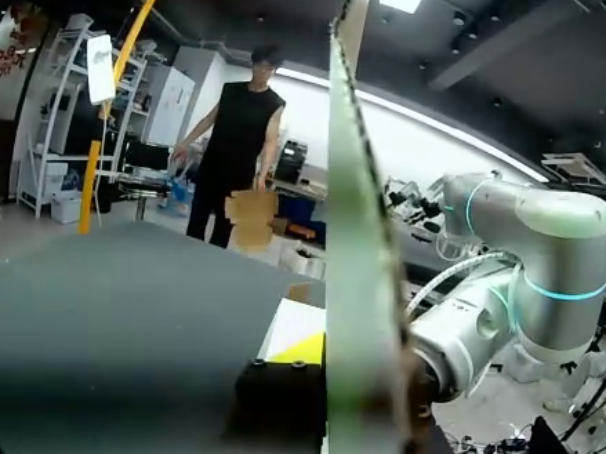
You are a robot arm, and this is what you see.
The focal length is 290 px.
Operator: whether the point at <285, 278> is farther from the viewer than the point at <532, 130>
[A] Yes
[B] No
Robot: [B] No
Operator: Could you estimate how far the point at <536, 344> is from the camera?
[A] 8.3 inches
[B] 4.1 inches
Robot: [A] 8.3 inches
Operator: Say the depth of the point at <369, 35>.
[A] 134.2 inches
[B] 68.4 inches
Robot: [A] 134.2 inches
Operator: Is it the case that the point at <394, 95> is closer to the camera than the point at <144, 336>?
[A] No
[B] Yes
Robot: [A] No
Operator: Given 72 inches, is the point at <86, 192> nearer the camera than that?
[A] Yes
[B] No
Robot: [A] Yes
